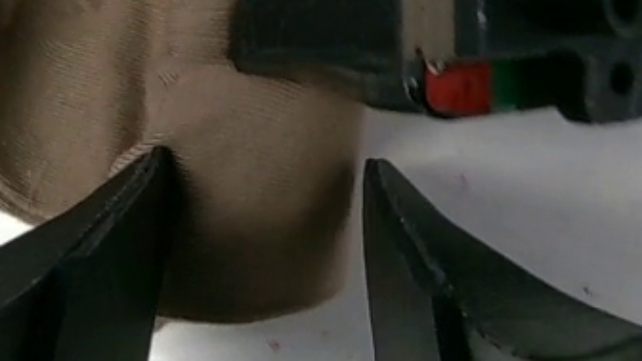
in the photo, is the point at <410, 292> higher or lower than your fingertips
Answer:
lower
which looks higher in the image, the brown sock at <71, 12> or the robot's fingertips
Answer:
the brown sock at <71, 12>
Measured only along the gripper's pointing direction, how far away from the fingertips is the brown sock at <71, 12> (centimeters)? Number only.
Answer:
3.5
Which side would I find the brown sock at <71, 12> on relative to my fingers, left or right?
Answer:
left
